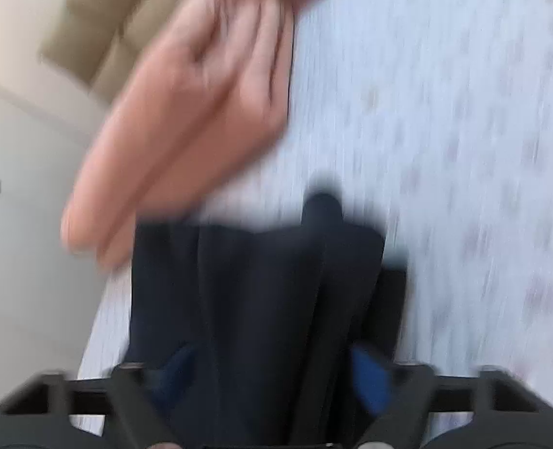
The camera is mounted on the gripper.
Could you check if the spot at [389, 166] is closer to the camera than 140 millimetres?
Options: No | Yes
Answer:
No
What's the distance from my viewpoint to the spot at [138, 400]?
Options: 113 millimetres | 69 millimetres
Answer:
69 millimetres
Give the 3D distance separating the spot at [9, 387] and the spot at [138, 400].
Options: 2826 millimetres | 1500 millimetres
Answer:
1500 millimetres
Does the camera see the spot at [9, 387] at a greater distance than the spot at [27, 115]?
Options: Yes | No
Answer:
No
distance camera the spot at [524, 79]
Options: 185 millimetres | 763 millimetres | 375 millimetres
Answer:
185 millimetres
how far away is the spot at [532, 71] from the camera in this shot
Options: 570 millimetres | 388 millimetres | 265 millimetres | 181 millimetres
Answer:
181 millimetres
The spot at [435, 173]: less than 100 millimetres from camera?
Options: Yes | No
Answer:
No
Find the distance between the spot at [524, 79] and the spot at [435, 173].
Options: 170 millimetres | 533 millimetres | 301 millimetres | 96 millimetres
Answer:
96 millimetres
